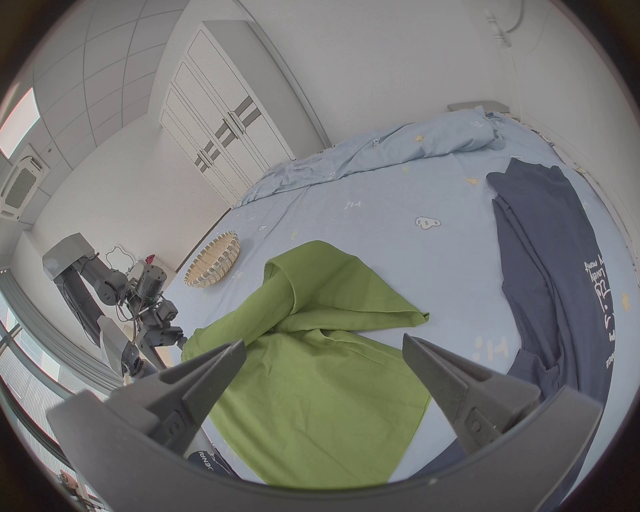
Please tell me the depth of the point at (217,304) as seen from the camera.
The camera sees the point at (217,304) at a depth of 1.6 ft.
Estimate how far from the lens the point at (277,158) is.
From the viewpoint of this photo, the point at (277,158) is 4.6 ft away.
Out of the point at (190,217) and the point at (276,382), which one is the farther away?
From the camera's viewpoint, the farther of the point at (190,217) and the point at (276,382) is the point at (190,217).
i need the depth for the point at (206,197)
The point at (206,197) is at a depth of 9.3 ft.
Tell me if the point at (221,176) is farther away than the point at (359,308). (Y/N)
Y
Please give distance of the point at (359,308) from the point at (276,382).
As the crow flies, the point at (359,308) to the point at (276,382) is 0.6 ft.
